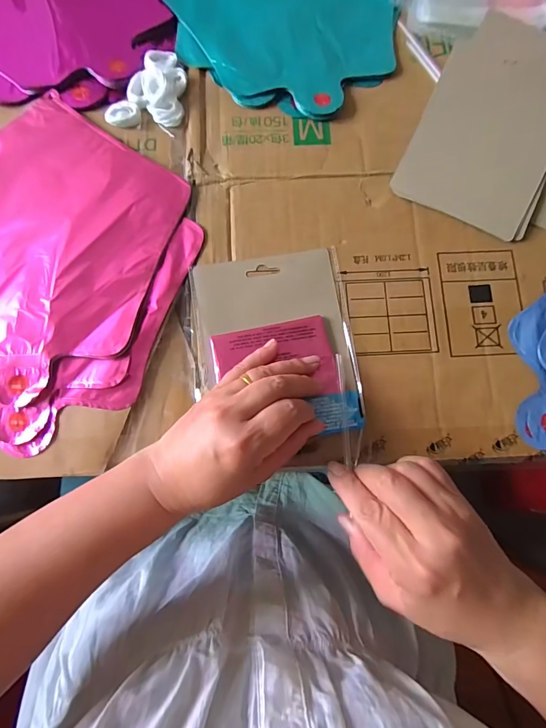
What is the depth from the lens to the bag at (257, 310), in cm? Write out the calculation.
Edges: (310, 249), (311, 470)
Real span across the line of sight ≈ 17.4 cm
Span in the image = √((311 - 310)² + (470 - 249)²) = 221 px
Focal length ≈ 390 px
Depth = focal length × real span / span in the image = 390 × 17.4 / 221 = 30.7 cm
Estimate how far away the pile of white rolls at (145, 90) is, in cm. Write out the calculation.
Edges: (104, 112), (184, 112)
Real span across the line of sight ≈ 7.3 cm
Span in the image = 184 - 104 = 80 px
Depth = focal length × real span / span in the image = 390 × 7.3 / 80 = 35.6 cm
